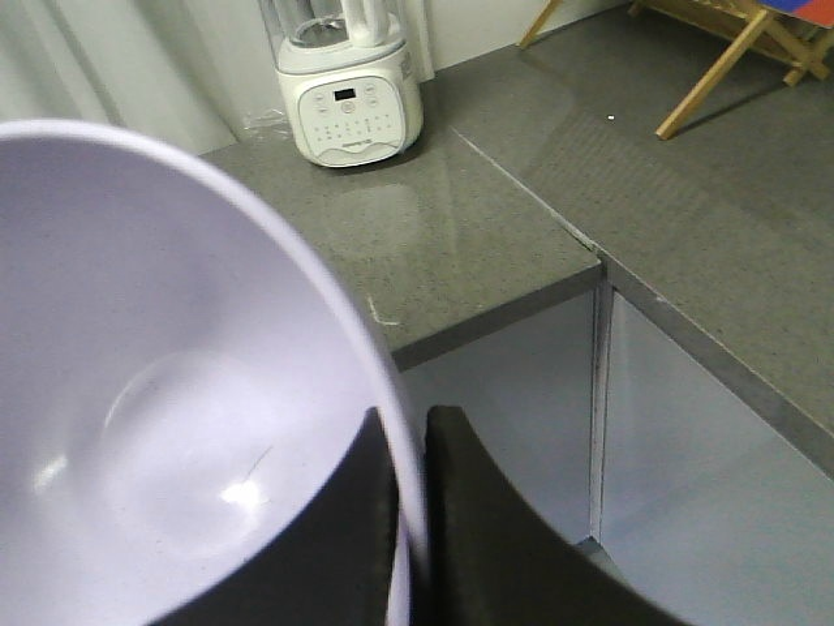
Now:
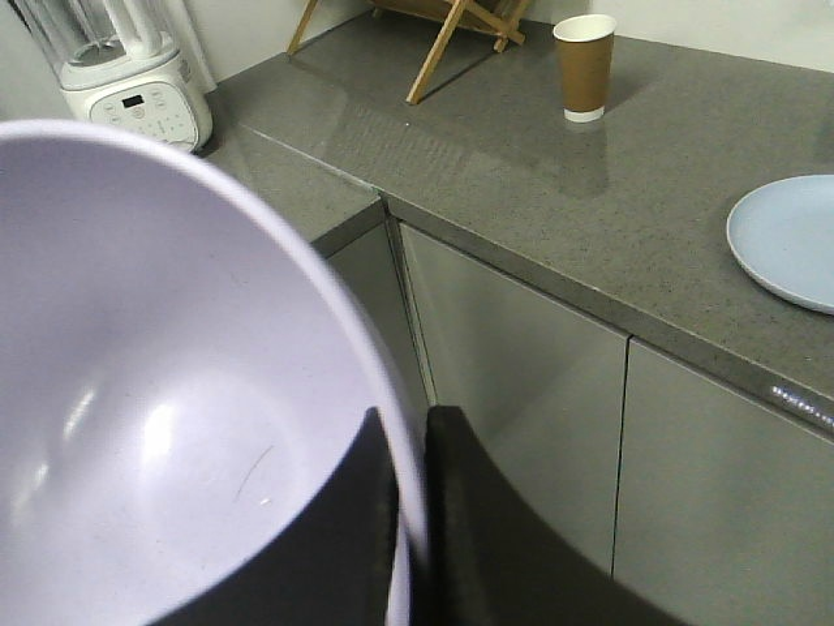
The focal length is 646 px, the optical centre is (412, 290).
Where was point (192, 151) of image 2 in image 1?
[394, 154]
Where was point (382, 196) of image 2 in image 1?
[603, 259]
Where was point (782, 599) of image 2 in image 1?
out of view
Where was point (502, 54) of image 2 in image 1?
[793, 88]
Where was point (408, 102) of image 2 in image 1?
[657, 136]
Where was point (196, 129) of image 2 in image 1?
[403, 133]
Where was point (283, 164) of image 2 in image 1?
[490, 190]
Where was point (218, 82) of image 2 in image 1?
[436, 70]
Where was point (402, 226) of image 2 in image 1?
[616, 296]
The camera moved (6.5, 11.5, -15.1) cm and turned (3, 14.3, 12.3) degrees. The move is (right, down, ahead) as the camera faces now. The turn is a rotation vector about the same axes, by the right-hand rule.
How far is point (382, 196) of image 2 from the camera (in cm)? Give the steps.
In image 1: (603, 259)
Lens distortion: small
Corrected for the turn = (603, 259) rotated by (-3, -14.3, -12.3) degrees = (431, 272)
Shift in y = 272 - 196 = 76 px
Pixels from centre = 272 - 290 = -18 px
Depth = (focal length * move down - pixels from centre * move ahead) / shift = (646 * 11.5 - (-18) * (-15.1)) / 76 = (7429 - 271.8) / 76 = 7157.2 / 76 = 94.2 cm
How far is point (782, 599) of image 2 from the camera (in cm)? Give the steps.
In image 1: out of view, so can't triangulate
Depth by eye: about 78.4 cm
